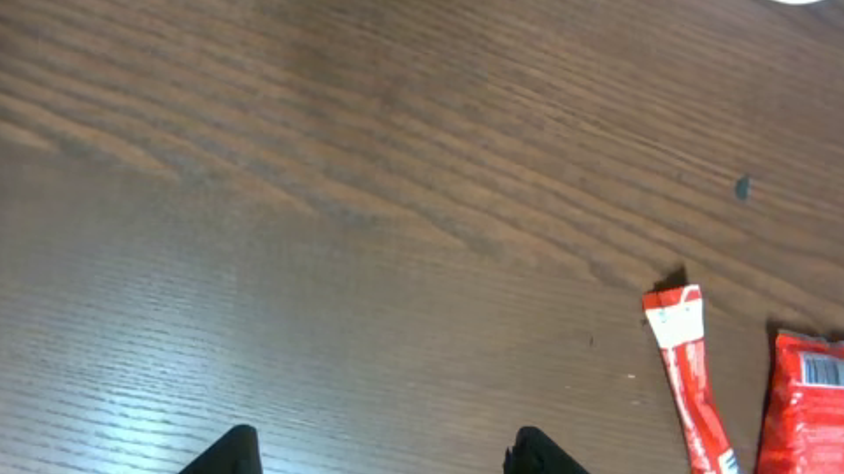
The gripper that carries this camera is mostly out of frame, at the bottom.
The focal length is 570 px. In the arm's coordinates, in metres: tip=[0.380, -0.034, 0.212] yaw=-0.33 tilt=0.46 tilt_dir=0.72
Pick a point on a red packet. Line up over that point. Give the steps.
Red packet: pixel (674, 308)
Spot straight below the gripper: (282, 292)
Offset right in the picture ≈ 0.237 m
Offset up in the picture ≈ -0.012 m
Picture right, in the arm's axes = (cos(yaw), sin(yaw)) = (cos(-0.33), sin(-0.33)) = (0.946, -0.324)
Picture up, in the arm's axes = (-sin(yaw), cos(yaw)) = (0.324, 0.946)
Move = offset right * picture right + offset up * picture up = 0.237 * (0.946, -0.324) + (-0.012) * (0.324, 0.946) = (0.220, -0.088) m
New position = tip + move = (0.380, -0.034) + (0.220, -0.088) = (0.600, -0.122) m
Length of the move = sqrt(0.220^2 + (-0.088)^2) = 0.237 m
Lined up before the move (within 0.02 m)? 0.237 >= 0.02, so no
